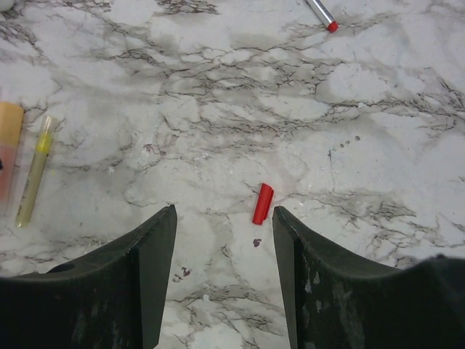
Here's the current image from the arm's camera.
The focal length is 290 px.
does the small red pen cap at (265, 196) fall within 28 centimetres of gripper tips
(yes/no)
yes
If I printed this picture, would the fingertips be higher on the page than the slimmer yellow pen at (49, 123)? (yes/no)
no
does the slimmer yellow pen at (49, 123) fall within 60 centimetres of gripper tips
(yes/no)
yes
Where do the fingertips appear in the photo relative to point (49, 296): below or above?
above
